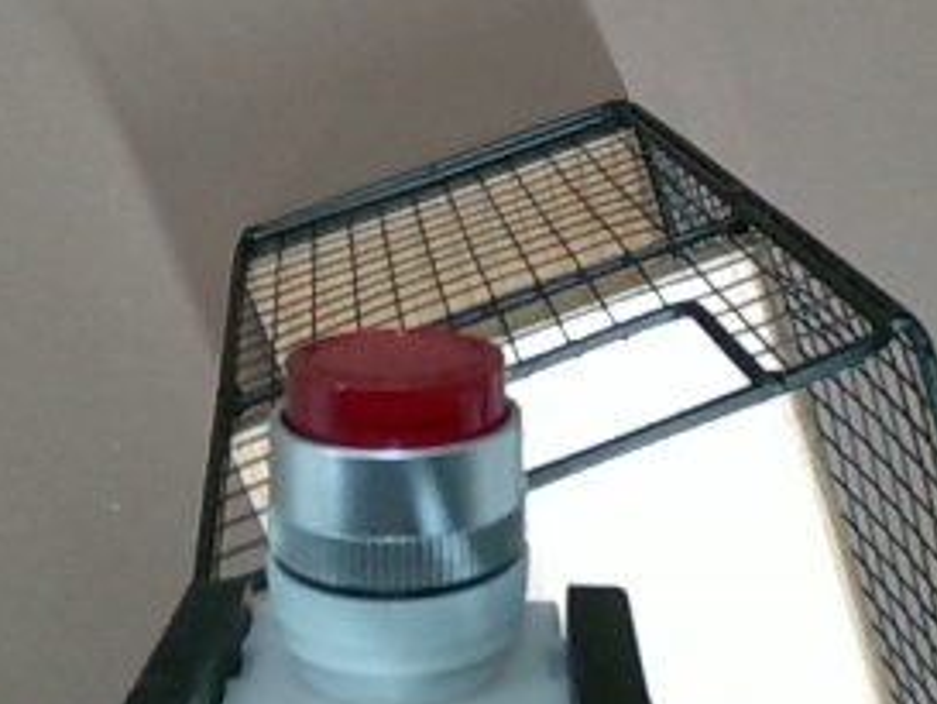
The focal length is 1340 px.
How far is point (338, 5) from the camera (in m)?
0.484
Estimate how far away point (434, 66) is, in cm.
49.4
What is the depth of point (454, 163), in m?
0.502
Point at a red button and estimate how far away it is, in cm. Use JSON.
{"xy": [358, 386], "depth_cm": 13.4}
